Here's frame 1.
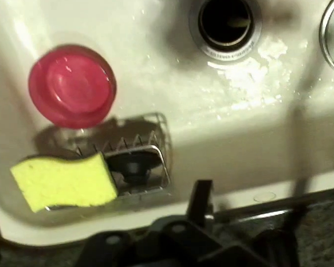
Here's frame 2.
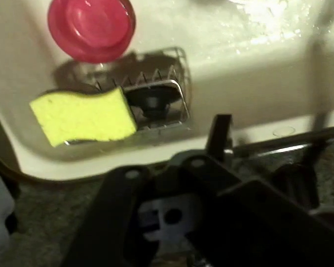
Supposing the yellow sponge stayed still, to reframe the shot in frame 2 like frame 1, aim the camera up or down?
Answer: up
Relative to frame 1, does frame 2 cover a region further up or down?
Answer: down
